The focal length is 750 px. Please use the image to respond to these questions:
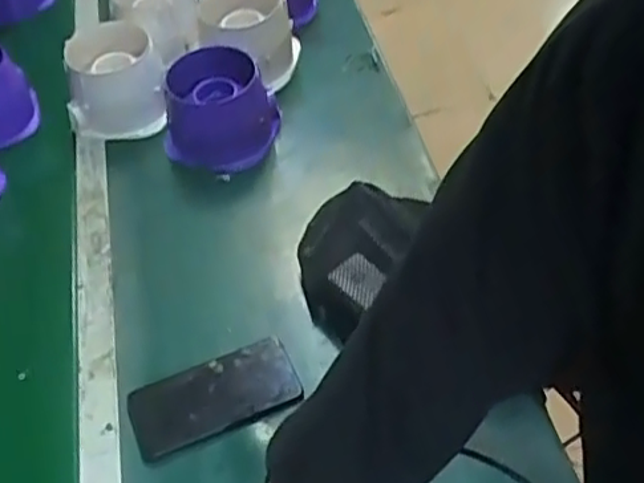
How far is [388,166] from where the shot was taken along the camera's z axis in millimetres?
950

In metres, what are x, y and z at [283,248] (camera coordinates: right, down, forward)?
(-0.042, 0.008, 0.822)

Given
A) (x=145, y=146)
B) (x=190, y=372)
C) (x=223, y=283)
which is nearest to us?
(x=190, y=372)

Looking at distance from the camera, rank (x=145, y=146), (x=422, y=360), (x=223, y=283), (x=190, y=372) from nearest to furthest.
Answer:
(x=422, y=360) → (x=190, y=372) → (x=223, y=283) → (x=145, y=146)

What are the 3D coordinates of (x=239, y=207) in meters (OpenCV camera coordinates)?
(-0.097, -0.040, 0.884)

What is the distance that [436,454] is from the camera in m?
0.463

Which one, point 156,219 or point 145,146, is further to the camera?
point 145,146

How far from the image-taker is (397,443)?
43.3 centimetres

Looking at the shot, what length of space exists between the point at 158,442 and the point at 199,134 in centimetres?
36.8

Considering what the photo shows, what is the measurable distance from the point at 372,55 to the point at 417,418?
27.35 inches

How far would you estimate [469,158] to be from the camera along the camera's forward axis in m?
0.325

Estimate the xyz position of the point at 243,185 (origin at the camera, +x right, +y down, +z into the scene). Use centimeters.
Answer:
(-9.5, -6.8, 90.3)

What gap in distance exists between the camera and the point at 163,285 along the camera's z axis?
2.606 ft

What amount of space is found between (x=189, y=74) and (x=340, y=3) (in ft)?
1.034

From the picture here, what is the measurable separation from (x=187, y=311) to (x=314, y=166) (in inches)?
9.76

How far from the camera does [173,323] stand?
78.1cm

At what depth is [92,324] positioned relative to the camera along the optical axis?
79.4 centimetres

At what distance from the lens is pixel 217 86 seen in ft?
2.983

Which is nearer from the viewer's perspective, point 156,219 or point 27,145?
point 156,219

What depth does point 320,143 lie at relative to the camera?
93.3cm

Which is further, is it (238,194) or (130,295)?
(238,194)

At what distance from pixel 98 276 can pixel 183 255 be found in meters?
0.098

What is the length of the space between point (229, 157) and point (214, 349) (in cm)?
24.4
